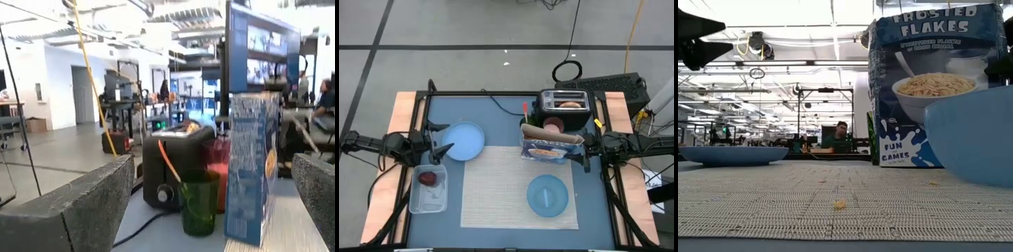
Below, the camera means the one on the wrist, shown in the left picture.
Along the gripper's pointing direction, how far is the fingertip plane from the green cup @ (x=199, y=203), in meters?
0.246 meters

